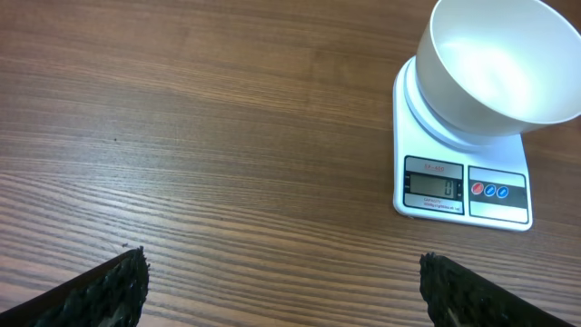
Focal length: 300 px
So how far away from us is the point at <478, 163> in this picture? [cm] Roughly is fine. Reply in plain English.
The depth of the point at <478, 163> is 32 cm.

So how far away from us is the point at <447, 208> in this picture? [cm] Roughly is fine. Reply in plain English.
The depth of the point at <447, 208> is 30 cm.

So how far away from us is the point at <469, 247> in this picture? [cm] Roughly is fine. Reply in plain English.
The depth of the point at <469, 247> is 31 cm.

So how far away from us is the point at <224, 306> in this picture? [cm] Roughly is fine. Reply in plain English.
The depth of the point at <224, 306> is 26 cm.

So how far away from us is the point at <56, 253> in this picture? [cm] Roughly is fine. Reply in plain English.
The depth of the point at <56, 253> is 26 cm.

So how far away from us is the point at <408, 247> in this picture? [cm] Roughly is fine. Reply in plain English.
The depth of the point at <408, 247> is 30 cm.

